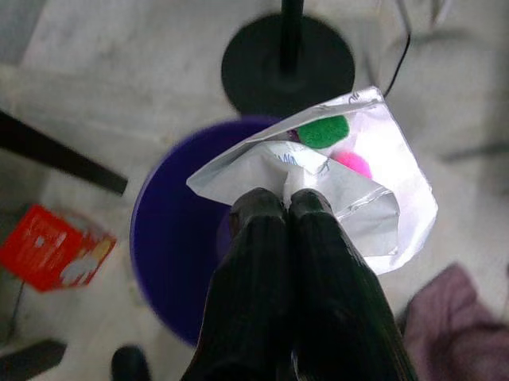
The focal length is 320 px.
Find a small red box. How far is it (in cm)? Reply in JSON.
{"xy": [53, 250], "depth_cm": 52.3}
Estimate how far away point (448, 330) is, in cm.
56.4
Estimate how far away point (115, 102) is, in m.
0.690
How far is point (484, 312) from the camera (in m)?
0.569
